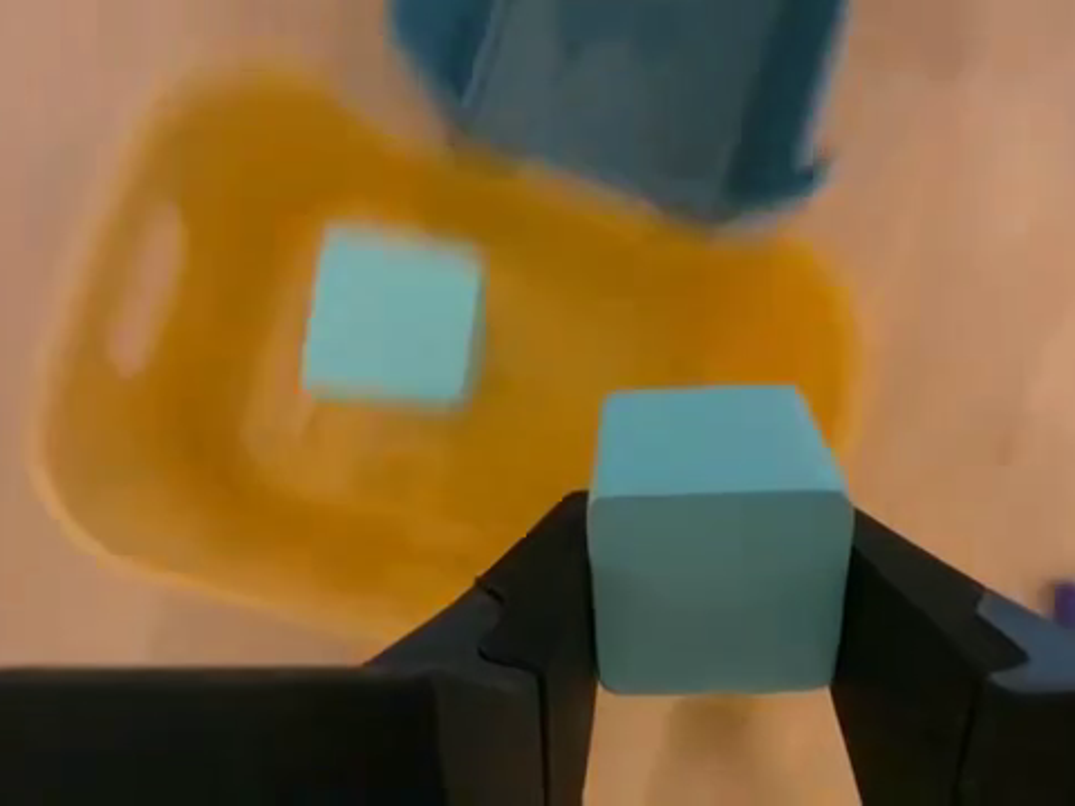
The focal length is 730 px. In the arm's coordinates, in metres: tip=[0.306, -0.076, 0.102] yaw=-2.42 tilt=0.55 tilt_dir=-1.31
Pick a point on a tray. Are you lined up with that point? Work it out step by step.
Tray: pixel (211, 538)
Going straight down, the gripper lands at: (707, 535)
Offset right in the image: about -0.095 m
Offset up in the image: about -0.003 m
Image right, in the arm's axes = (cos(yaw), sin(yaw)) = (cos(-2.42), sin(-2.42)) = (-0.751, -0.661)
Image up, in the arm's axes = (-sin(yaw), cos(yaw)) = (0.661, -0.751)
Move = offset right * image right + offset up * image up = -0.095 * (-0.751, -0.661) + (-0.003) * (0.661, -0.751) = (0.069, 0.065) m
Goal = tip + move = (0.306, -0.076) + (0.069, 0.065) = (0.375, -0.011) m
Length of the move = sqrt(0.069^2 + 0.065^2) = 0.095 m
Lined up (within 0.02 m)? 0.095 >= 0.02, so no
